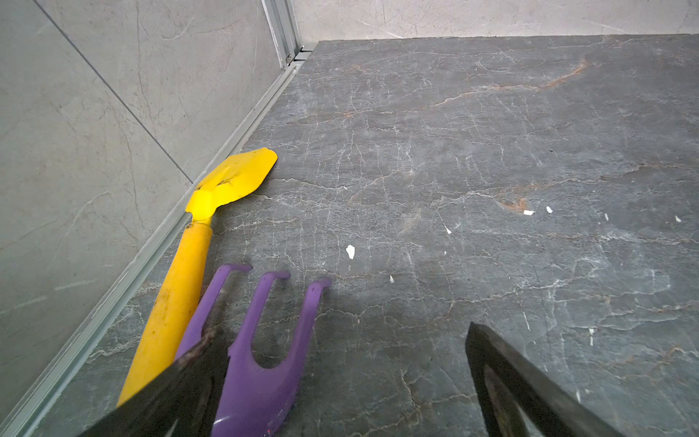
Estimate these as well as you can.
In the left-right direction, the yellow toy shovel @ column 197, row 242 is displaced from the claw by 10 cm left.
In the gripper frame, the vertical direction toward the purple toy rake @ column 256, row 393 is down.
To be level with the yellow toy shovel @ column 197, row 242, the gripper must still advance 8 cm.
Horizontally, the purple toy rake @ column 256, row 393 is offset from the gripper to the left.
